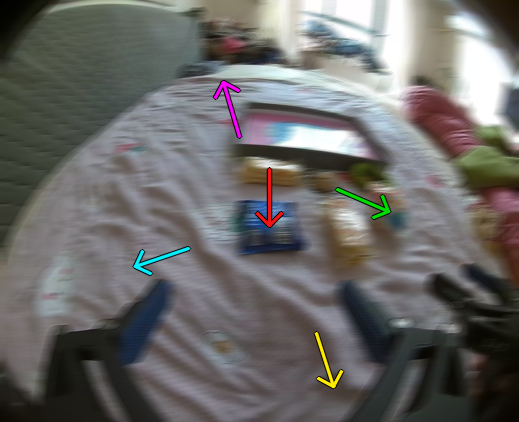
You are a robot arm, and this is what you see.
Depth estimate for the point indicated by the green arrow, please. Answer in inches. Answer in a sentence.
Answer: The distance between the lens and the point indicated by the green arrow is 8.5 inches.
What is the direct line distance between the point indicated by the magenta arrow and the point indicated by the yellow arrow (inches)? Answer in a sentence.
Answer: The 3D distance between the point indicated by the magenta arrow and the point indicated by the yellow arrow comes to 38.8 inches.
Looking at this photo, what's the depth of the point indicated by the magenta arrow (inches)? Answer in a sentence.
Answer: From where the picture was taken, the point indicated by the magenta arrow is about 28.2 inches away.
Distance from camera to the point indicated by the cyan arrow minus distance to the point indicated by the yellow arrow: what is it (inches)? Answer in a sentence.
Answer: With the point indicated by the yellow arrow set to zero depth, the point indicated by the cyan arrow sits at 2.5 inches.
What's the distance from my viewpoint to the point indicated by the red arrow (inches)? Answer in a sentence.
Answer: The depth at the point indicated by the red arrow is 8.5 inches.
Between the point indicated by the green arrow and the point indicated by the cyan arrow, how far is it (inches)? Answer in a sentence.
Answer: A straight line from the point indicated by the cyan arrow to the point indicated by the green arrow would be 12.1 inches long.
